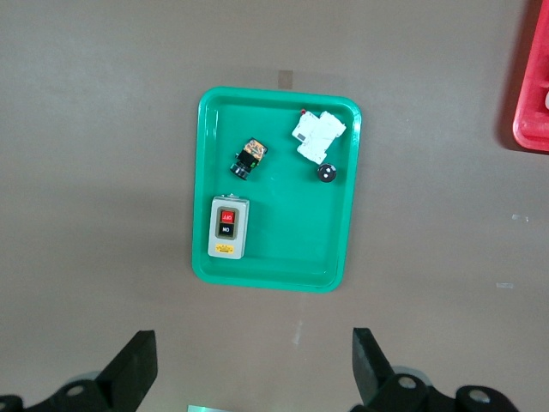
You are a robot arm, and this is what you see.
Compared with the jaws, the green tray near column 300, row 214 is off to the right.
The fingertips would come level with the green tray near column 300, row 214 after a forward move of 16.7 inches.
